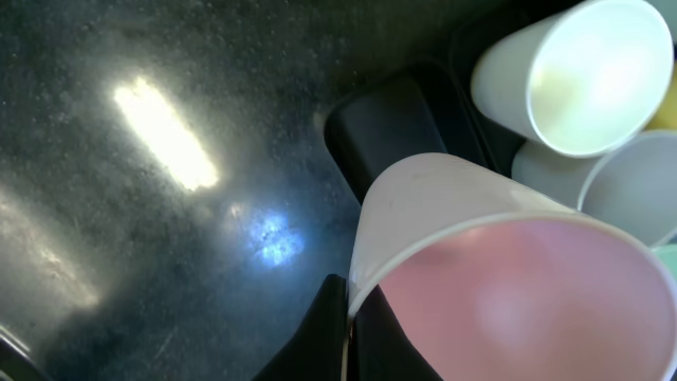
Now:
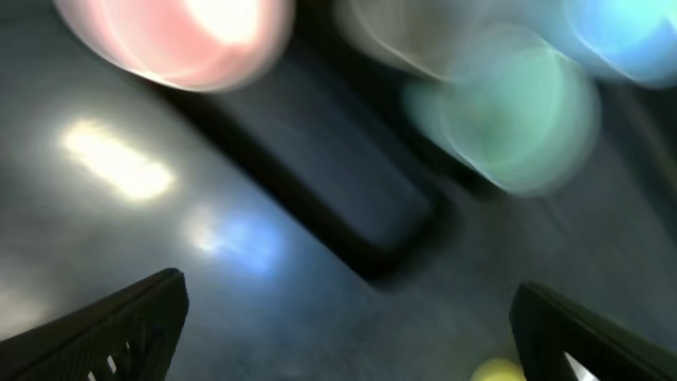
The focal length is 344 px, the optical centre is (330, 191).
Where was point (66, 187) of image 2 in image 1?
[227, 233]
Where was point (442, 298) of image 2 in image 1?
out of view
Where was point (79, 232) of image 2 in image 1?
[225, 270]
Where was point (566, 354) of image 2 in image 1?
on the gripper
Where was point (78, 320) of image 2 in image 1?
on the gripper
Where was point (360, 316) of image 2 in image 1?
out of view
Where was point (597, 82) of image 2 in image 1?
out of view
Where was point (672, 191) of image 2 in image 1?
out of view
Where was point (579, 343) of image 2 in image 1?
on the gripper
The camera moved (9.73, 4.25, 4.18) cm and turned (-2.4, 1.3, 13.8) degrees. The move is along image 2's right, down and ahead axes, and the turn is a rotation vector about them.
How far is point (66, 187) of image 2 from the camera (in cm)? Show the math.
In image 1: (227, 233)
Lens distortion: small
Without the rotation = (227, 233) rotated by (2.4, -1.3, -13.8) degrees = (230, 243)
Disparity in x = 230 - 66 = 164 px
Pixels from centre = 230 - 330 = -100 px
Depth = (focal length * move right - pixels from centre * move ahead) / disparity = (344 * 9.73 - (-100) * 4.18) / 164 = (3347.12 - (-418)) / 164 = 3765.12 / 164 = 23.0 cm
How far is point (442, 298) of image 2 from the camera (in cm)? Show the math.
In image 1: out of view, so can't triangulate
Estimated depth ~ 31.4 cm
